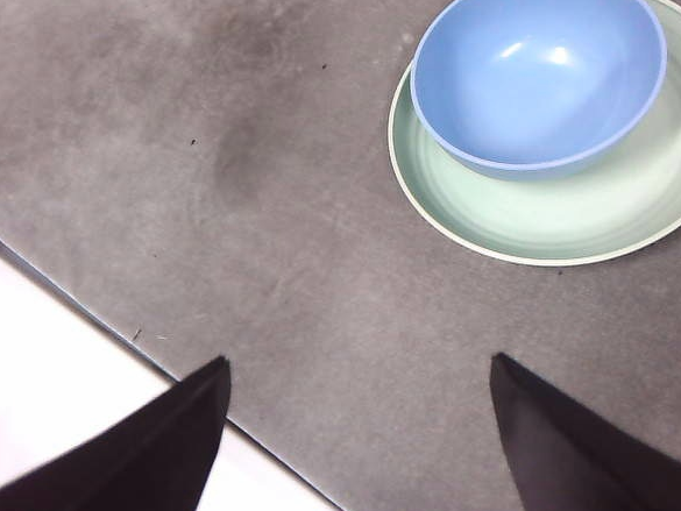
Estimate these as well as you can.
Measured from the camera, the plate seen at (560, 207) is 31.4 cm away.
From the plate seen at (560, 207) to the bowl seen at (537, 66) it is 10.7 cm.
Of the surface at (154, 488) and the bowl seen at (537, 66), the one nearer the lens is the surface at (154, 488).
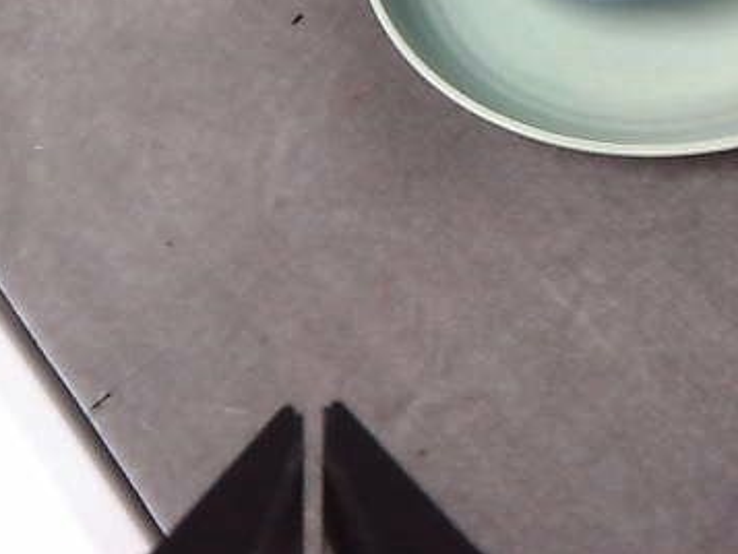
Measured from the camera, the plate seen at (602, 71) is 31.2 cm away.
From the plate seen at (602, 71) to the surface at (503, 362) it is 10.3 cm.
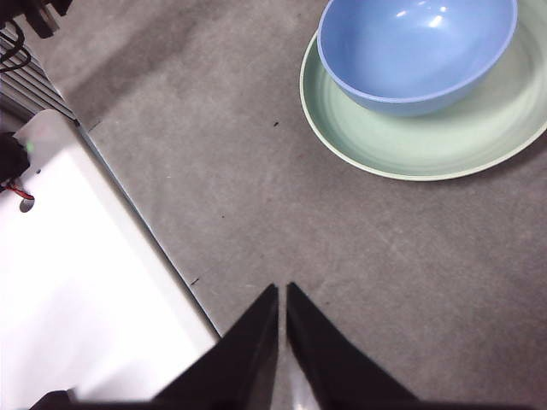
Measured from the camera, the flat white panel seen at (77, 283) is 36.5 cm away.
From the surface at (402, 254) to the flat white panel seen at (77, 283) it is 29.5 cm.
